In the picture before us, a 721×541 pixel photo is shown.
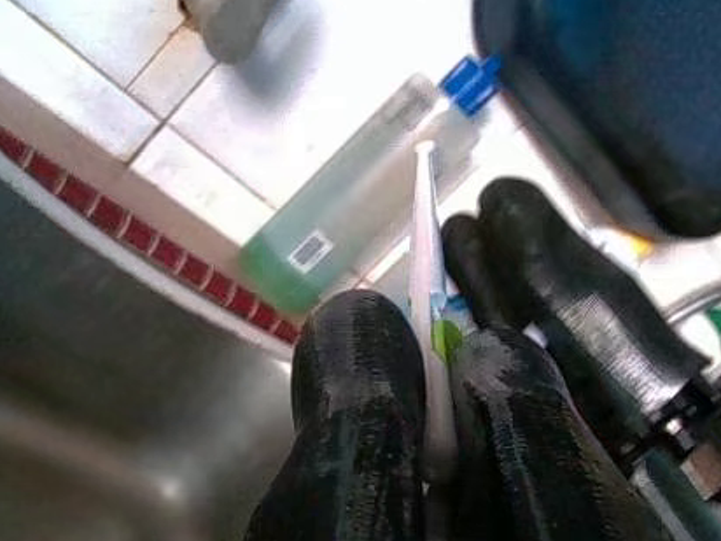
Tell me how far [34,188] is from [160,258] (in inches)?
3.07

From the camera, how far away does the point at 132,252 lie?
1.231 ft

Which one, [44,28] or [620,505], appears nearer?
[620,505]

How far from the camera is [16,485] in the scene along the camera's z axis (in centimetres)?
39.4

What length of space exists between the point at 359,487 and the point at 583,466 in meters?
0.021

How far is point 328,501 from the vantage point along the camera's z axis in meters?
0.062

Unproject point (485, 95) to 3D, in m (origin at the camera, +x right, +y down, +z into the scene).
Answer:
(0.078, -0.109, 0.449)

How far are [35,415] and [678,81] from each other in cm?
44.3

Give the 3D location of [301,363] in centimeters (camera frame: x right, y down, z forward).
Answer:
(-0.8, 1.2, 9.1)

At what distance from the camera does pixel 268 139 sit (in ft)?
1.538

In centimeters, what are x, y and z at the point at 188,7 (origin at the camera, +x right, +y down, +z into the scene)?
(-9.5, -14.4, 40.2)

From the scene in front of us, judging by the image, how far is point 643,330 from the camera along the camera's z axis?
14.2cm

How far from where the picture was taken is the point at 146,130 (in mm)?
441

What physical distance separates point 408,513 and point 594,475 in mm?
18

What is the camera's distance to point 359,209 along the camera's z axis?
44.4 cm

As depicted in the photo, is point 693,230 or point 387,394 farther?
point 693,230

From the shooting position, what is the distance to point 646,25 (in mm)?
429

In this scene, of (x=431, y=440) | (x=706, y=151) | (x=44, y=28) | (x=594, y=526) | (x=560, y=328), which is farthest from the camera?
(x=706, y=151)

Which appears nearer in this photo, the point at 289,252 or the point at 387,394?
the point at 387,394

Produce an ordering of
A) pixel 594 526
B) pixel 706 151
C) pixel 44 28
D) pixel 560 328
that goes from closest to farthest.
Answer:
pixel 594 526 → pixel 560 328 → pixel 44 28 → pixel 706 151

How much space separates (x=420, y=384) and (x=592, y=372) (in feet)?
0.232

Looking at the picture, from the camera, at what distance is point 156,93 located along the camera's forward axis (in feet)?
1.413

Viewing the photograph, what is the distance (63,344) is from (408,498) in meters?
0.370
